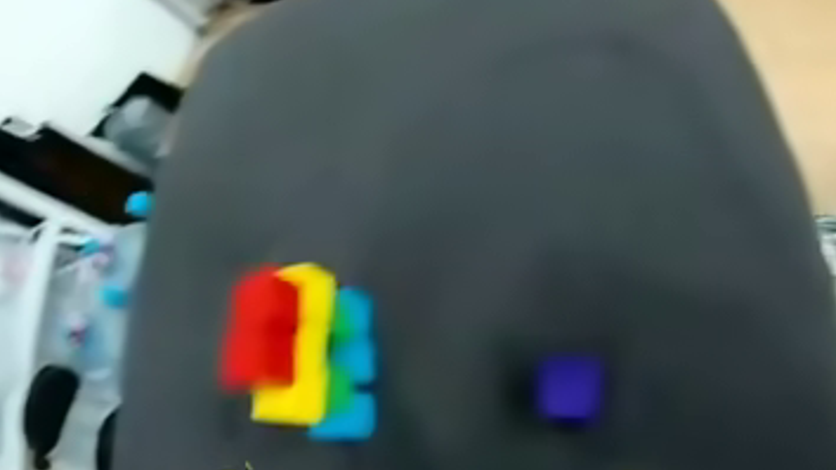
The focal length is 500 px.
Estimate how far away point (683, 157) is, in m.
0.292
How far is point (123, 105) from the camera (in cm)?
171.6
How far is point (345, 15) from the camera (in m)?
0.522
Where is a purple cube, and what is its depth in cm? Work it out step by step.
Pixel: (572, 379)
Opposite edges: (570, 355), (570, 421)
Size in the image = 421 - 355 = 66 px
True size ~ 3.6 cm
Depth = focal length * true size / size in the image = 500 * 3.6 / 66 = 27.3 cm
